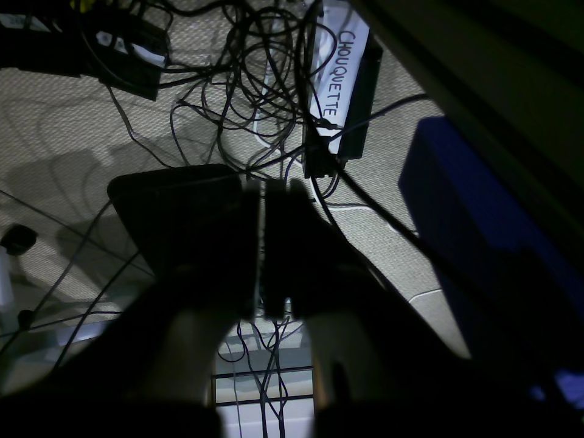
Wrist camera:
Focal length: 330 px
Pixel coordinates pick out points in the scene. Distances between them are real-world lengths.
d(the point at x=140, y=190, the point at x=375, y=174) ... 558 mm
the point at x=82, y=302 to the point at x=16, y=225 straight line ... 335 mm
the point at x=402, y=104/the point at x=82, y=302 closer to camera ... The point at x=402, y=104
3D distance between the point at x=153, y=75 and the point at x=402, y=104 ... 506 mm
distant one of the point at x=153, y=75, the point at x=140, y=190 ... The point at x=140, y=190
